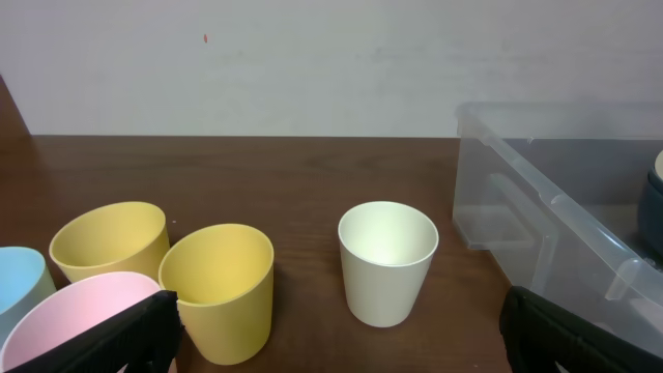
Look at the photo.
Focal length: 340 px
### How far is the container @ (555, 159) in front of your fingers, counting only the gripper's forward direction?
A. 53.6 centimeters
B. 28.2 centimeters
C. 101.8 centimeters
B

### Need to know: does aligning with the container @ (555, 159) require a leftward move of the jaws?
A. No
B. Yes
A

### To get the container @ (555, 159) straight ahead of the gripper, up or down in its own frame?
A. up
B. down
B

